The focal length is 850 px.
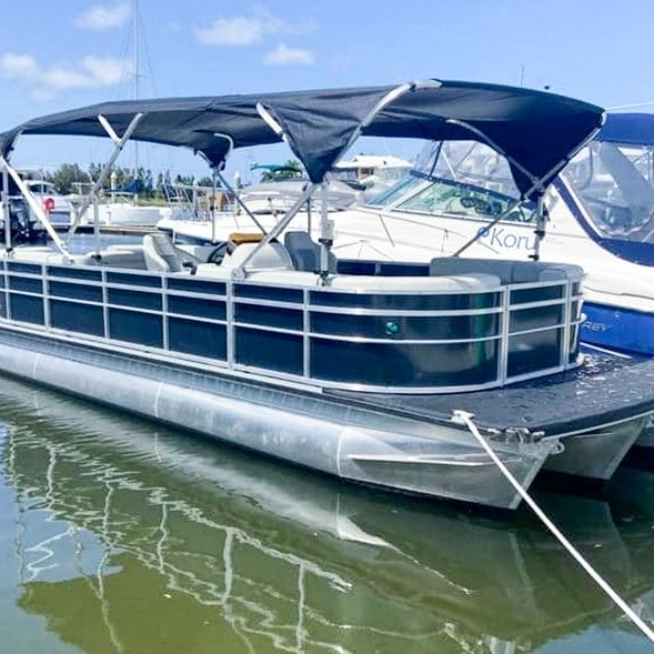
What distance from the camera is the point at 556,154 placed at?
26.2ft

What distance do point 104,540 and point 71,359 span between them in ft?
12.1

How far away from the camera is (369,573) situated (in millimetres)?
5440

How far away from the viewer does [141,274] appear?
8.31 metres

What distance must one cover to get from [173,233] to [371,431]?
53.0ft

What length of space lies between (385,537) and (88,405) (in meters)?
4.34

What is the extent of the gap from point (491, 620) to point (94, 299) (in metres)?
5.65

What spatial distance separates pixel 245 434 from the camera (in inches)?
283

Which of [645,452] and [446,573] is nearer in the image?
[446,573]

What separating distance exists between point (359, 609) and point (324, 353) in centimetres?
226

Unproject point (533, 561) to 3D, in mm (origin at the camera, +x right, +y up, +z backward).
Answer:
(1355, -1537, -5641)

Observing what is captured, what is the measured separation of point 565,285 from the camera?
718 centimetres

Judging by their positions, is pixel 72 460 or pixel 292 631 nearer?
pixel 292 631

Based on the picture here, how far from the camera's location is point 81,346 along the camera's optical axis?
9.18 m

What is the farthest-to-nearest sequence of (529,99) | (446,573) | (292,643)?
(529,99) > (446,573) > (292,643)

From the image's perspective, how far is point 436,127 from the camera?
8.43 m

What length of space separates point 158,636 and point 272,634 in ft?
2.01

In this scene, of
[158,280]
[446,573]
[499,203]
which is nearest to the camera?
[446,573]

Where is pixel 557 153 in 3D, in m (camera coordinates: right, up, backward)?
(2.16, 1.62, -7.96)

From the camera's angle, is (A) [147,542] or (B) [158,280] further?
(B) [158,280]

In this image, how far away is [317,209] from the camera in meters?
16.3

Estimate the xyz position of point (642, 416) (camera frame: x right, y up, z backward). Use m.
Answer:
(2.34, -0.67, -6.36)

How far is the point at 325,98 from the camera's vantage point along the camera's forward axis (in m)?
6.26
